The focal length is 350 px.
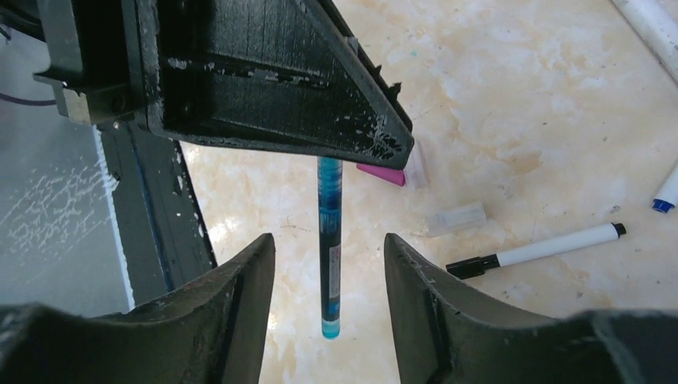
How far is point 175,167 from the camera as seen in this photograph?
1.274 feet

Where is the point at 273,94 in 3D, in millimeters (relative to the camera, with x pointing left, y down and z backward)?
(20, -31, -106)

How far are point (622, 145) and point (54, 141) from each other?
671 millimetres

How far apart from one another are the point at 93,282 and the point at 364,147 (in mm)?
450

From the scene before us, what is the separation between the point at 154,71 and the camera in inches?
3.74

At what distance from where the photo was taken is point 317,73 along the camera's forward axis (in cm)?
10.3

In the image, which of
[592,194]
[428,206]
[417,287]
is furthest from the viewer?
[428,206]

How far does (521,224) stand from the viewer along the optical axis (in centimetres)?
22.9

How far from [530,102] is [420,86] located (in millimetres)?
80

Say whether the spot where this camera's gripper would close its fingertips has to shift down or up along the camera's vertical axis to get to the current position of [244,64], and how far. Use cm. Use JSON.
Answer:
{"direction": "up", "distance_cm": 5.9}

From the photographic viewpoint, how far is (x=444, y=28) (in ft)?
0.90

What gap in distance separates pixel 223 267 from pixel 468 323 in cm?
7.3

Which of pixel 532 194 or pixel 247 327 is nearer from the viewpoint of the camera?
pixel 247 327

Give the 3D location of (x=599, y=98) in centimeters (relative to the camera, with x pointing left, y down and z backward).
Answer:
(-16.7, -6.1, -22.0)

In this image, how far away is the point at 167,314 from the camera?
2.68 inches

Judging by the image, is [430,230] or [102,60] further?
[430,230]

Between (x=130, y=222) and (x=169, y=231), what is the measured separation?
2.52 inches

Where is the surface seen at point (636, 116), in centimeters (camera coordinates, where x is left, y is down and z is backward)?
(-18.3, -4.8, -21.0)

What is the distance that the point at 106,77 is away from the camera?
9.6 cm

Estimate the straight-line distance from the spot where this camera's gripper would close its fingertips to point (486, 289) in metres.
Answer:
0.14

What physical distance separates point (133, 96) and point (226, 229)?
0.26 m

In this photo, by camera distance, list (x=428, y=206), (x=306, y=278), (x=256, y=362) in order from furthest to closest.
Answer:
(x=306, y=278) → (x=428, y=206) → (x=256, y=362)

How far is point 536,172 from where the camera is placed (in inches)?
9.04

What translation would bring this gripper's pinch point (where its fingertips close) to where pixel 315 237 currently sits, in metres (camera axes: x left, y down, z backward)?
(0.016, 0.016, -0.148)

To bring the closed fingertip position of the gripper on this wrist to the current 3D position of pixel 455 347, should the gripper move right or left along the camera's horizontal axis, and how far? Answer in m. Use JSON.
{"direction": "right", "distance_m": 0.026}

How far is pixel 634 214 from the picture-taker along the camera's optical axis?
0.20 meters

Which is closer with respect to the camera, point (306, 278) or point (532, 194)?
point (532, 194)
